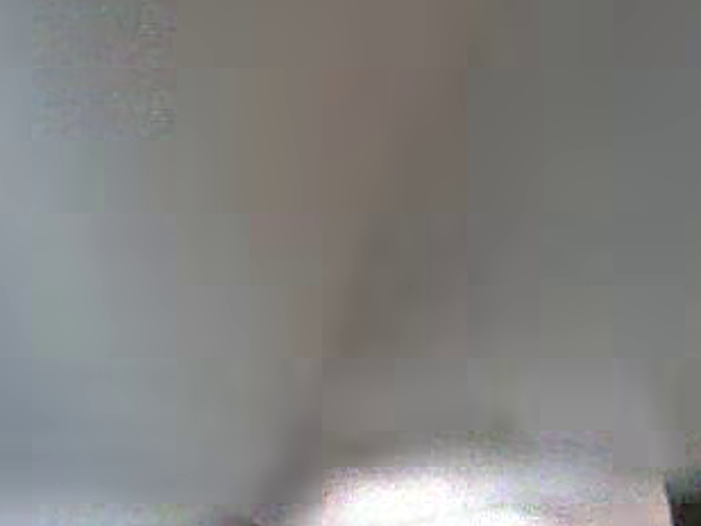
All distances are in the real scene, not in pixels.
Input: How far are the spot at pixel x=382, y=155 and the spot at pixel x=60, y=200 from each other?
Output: 0.02m
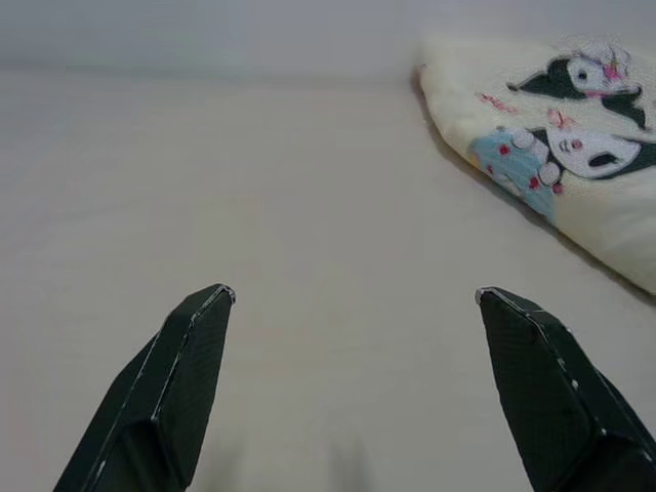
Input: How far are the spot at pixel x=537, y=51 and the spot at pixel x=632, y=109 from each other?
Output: 0.21m
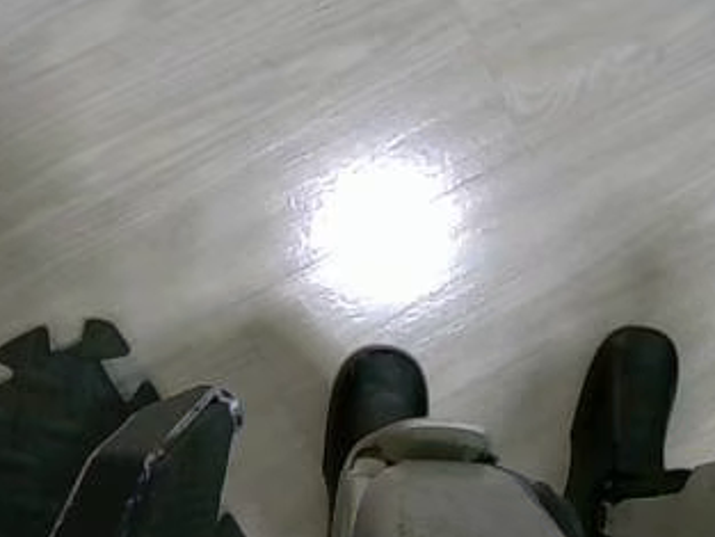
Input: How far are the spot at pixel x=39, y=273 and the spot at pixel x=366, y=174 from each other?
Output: 0.22m
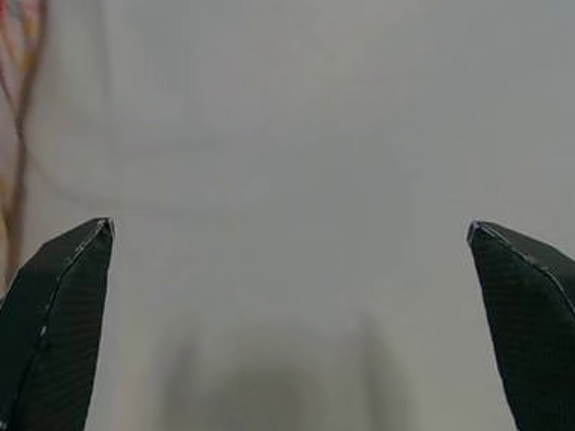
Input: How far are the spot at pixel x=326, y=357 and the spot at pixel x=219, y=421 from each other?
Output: 0.05m
